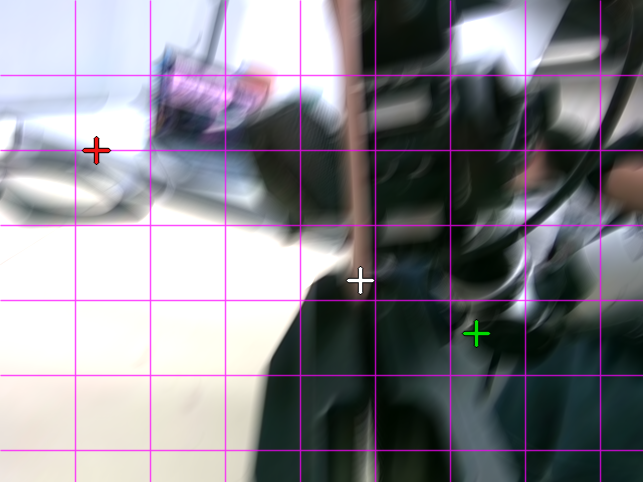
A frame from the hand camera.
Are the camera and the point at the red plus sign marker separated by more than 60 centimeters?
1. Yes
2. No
1
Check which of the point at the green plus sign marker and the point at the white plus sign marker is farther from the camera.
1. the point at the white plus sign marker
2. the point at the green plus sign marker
2
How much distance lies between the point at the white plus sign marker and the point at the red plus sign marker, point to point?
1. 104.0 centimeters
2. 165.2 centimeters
1
